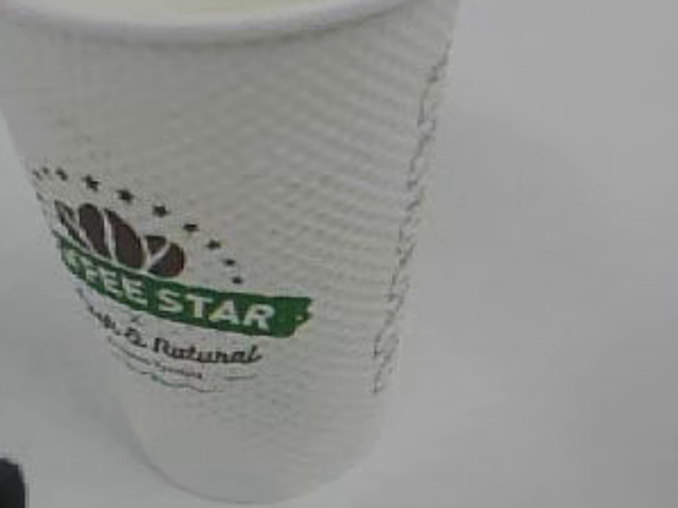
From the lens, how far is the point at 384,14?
0.504 ft

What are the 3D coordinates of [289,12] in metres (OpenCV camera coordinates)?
(-0.007, -0.032, 0.146)

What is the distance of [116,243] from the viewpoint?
0.593 feet

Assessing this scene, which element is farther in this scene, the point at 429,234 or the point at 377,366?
the point at 429,234

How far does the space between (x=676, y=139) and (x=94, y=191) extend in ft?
0.694

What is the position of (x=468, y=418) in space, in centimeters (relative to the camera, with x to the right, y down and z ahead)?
(2.9, 3.7, 24.8)

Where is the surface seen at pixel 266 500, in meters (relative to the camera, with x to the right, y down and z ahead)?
(-0.015, 0.051, 0.231)

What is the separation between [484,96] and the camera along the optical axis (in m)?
0.353

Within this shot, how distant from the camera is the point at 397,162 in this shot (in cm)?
17.9

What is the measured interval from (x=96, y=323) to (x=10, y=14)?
75 millimetres

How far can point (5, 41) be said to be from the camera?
0.516ft

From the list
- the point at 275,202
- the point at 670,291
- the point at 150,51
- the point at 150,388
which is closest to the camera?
the point at 150,51

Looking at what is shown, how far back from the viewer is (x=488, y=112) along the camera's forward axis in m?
0.346

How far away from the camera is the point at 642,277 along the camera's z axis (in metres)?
0.283

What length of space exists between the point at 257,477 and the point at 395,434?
0.117 feet

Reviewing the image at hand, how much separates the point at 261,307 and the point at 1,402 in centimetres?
9.8

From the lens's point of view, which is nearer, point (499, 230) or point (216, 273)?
point (216, 273)

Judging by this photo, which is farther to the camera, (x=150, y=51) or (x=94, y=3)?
(x=94, y=3)

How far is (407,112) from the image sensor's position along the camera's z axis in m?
0.173

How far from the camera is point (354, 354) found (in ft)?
0.686

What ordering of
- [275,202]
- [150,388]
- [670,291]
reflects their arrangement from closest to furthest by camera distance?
[275,202], [150,388], [670,291]

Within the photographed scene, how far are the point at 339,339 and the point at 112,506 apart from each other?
2.64 inches

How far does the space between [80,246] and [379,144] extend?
5.5cm
